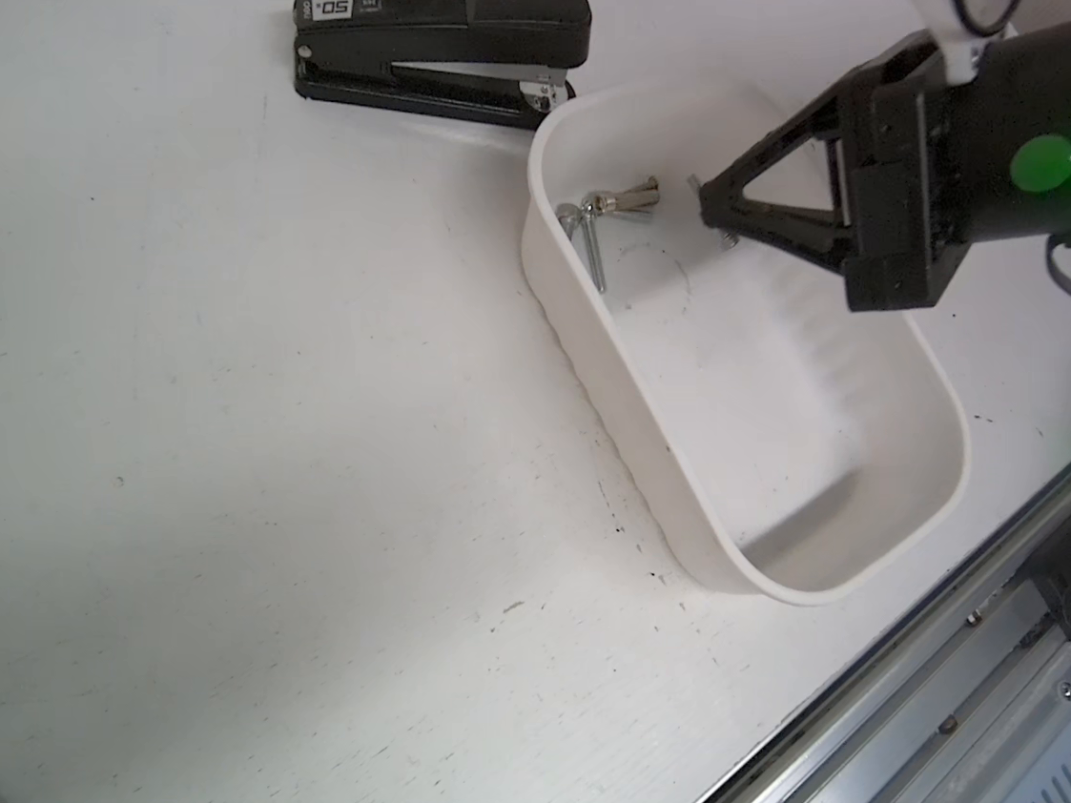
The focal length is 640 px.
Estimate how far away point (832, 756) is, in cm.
33.1
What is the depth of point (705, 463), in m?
0.34
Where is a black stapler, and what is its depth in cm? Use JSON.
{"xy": [386, 47], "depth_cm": 31.9}
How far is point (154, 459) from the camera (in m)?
0.27
